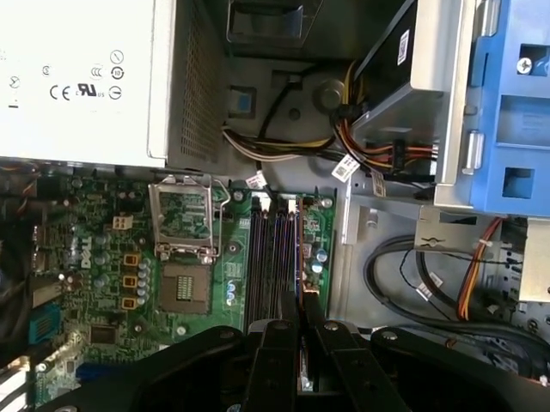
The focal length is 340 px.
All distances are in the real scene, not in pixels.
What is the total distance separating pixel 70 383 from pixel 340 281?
250 mm

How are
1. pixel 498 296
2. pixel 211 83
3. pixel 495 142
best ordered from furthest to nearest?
1. pixel 498 296
2. pixel 211 83
3. pixel 495 142

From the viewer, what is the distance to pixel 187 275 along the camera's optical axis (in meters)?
0.281

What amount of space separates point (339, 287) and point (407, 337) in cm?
18.9

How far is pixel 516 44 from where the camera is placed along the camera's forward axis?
118 mm

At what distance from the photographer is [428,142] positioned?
250 mm

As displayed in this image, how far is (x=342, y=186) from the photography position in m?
0.285

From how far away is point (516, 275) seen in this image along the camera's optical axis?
0.909 feet

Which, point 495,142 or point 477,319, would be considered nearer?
point 495,142

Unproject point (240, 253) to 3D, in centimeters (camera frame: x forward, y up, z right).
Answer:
(28.1, -3.6, -2.9)

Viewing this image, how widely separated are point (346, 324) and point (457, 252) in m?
0.150

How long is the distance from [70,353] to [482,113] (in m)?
0.340

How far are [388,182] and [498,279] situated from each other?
0.431 feet

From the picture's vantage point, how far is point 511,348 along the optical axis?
0.253 meters

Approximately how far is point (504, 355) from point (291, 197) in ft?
0.666

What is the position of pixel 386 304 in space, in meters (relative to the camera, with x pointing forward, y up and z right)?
(0.286, -0.080, 0.094)

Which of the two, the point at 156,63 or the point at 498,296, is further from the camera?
the point at 498,296

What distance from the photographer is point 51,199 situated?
263 millimetres

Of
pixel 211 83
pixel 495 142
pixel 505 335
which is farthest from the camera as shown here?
pixel 505 335

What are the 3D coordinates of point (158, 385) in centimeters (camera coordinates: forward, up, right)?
(8.5, -4.5, -3.0)

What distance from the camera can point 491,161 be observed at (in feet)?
0.400

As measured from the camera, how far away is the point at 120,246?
0.913 feet

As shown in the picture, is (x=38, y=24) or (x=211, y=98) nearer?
(x=38, y=24)
